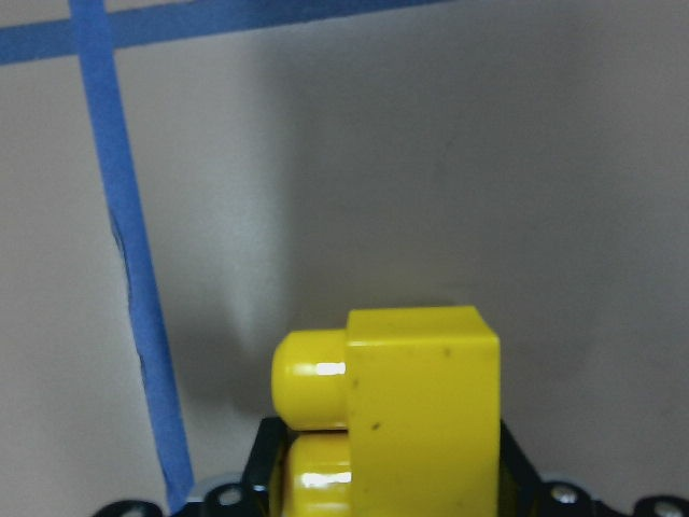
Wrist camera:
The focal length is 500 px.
> How far does the camera sit from pixel [649, 135]?
[a] 31.9 cm
[b] 14.7 cm
b
> What's the distance from my viewpoint to pixel [44, 465]?
[a] 4.1 cm
[b] 2.0 cm
[c] 8.2 cm
[d] 16.4 cm
d
> Is distance camera to pixel [102, 96] smaller than 12 cm?
[a] Yes
[b] No
b
> Estimate the camera's range to pixel [415, 249].
[a] 15.2 cm
[b] 4.0 cm
[c] 7.8 cm
a
> does pixel [338, 54] sit further than 6.6 cm away from the lens
[a] Yes
[b] No
a
> I want to know how far pixel [587, 423] is from the camera.
[a] 16.0 cm
[b] 9.4 cm
a
